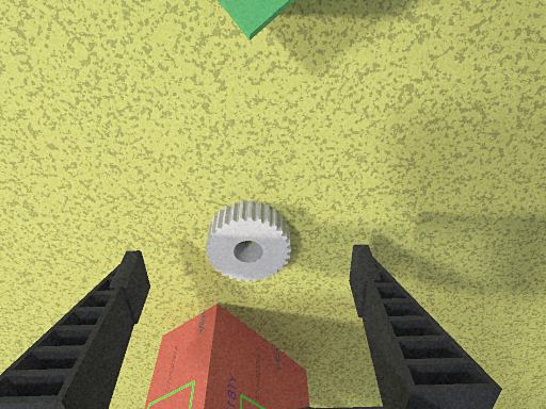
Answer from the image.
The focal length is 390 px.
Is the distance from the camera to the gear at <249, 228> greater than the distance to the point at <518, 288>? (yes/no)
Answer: No
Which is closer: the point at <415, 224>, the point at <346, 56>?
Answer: point at <346, 56>
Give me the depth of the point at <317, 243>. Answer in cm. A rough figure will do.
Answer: 18
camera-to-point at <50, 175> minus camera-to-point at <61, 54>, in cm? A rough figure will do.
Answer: 3
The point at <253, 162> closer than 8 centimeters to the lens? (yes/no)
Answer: No
